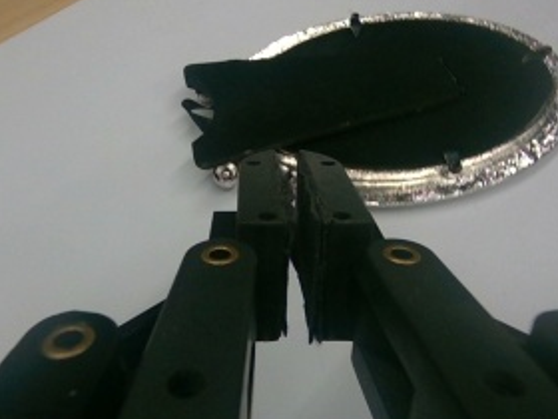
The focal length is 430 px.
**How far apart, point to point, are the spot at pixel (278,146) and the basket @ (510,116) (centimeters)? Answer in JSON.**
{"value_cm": null}

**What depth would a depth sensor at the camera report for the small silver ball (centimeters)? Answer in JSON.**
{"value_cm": 19.4}

